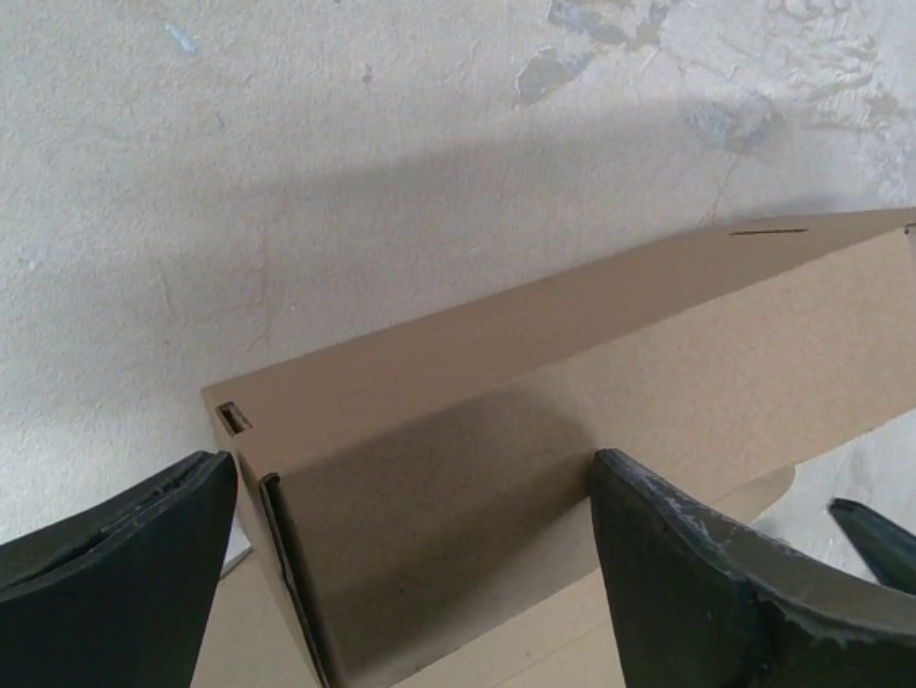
is the cardboard at <726, 348> left of the jaws
(A) No
(B) Yes
(A)
What is the remaining forward travel for the fingers to reach the cardboard at <726, 348>?
27 mm
